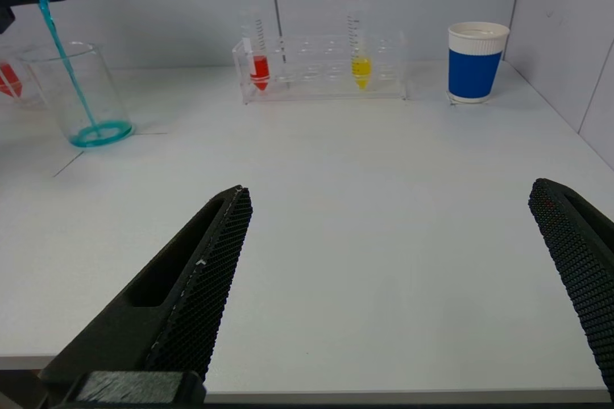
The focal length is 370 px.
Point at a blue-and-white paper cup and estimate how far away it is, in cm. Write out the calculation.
Location: (476, 38)
Endpoints: (449, 62), (498, 62)
Apparent span = 498 - 449 = 49 px
Real span ≈ 6.2 cm
Depth = focal length · real span / apparent span = 370 · 6.2 / 49 = 46.8 cm
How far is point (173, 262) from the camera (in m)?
0.091
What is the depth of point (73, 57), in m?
0.380
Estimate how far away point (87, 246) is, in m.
0.305
